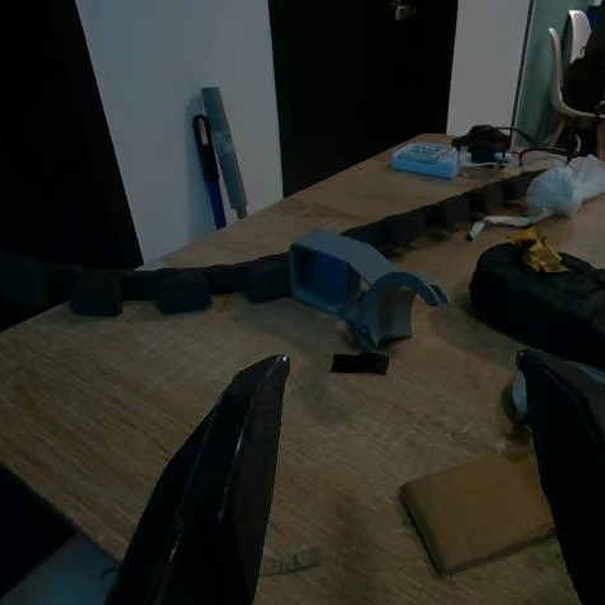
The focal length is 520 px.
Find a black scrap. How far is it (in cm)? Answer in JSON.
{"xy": [359, 363], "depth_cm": 31.2}
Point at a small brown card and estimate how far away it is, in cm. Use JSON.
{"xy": [479, 511], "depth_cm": 21.9}
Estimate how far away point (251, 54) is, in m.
0.855
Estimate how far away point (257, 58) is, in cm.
86.9
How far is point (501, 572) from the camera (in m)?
0.201
